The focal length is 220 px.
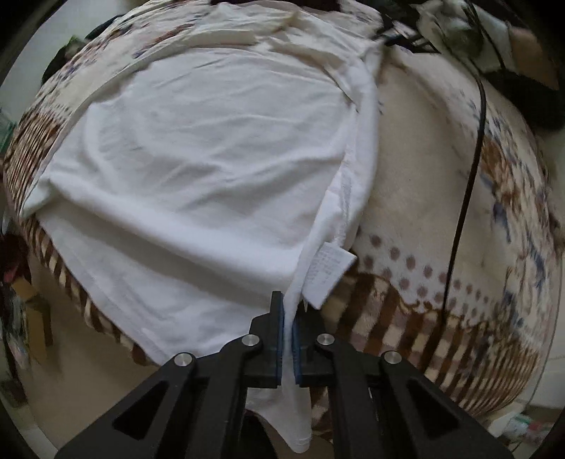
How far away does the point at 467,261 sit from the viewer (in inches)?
7.08

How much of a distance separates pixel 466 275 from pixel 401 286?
99mm

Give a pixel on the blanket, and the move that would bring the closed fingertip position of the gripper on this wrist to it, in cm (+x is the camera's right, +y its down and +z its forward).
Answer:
(431,184), offset (15.9, -9.4, 5.9)

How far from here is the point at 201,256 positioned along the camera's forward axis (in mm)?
153

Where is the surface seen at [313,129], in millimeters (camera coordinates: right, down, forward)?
(27, -104, 185)

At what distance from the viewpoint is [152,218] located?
0.159 m

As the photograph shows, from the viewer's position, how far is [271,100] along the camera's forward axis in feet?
0.630

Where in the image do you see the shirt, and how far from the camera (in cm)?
(198, 170), 17.3 cm

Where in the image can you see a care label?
[327, 274]

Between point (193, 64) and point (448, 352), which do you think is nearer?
point (448, 352)

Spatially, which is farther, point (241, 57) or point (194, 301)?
point (241, 57)

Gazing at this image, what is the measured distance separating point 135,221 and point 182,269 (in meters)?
0.063

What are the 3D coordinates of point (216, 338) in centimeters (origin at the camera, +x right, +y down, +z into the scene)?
(-5.3, 7.7, 14.8)

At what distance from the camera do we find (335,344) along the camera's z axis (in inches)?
2.86

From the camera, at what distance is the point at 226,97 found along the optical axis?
190mm

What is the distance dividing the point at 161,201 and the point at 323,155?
0.492 ft

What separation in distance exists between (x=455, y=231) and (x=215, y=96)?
0.304 m

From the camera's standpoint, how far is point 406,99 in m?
0.215

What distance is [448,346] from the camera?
0.163 m

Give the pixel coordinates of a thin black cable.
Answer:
(469, 183)

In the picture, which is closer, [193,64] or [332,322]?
[332,322]
